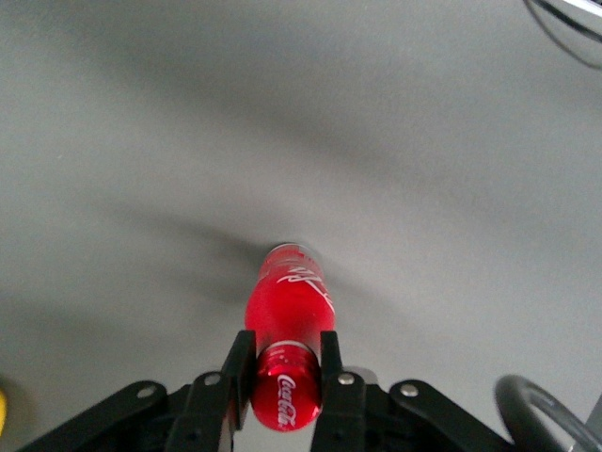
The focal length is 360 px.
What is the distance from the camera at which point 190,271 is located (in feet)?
1.032

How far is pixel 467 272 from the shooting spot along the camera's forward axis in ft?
1.082

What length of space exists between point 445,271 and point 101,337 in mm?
314

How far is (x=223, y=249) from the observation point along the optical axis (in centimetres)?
31.3

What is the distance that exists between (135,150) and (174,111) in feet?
0.148

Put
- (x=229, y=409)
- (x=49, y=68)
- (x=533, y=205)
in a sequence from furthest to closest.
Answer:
(x=533, y=205), (x=49, y=68), (x=229, y=409)

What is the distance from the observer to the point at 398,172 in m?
0.313

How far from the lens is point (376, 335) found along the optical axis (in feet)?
1.094

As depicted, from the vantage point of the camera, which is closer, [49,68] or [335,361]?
[335,361]

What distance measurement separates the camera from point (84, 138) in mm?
293

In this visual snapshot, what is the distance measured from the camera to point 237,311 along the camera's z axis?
0.322 meters

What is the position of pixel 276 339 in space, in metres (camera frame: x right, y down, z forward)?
(-0.012, 0.048, 0.153)

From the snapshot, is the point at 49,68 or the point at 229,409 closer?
the point at 229,409

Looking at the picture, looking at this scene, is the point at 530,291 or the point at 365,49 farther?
the point at 530,291

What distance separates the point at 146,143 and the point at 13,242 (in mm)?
141

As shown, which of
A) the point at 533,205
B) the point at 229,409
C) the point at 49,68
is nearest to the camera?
the point at 229,409

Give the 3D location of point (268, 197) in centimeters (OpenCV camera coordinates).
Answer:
(-3.1, -2.5, 30.9)

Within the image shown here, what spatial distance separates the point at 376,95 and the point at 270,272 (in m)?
0.180

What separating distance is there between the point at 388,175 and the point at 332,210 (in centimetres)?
5.6

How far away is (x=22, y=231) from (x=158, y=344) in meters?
0.148

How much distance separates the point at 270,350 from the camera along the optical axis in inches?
5.37

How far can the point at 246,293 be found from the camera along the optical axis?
32.0cm

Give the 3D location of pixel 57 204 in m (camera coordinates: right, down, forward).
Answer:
(-0.207, -0.018, 0.300)
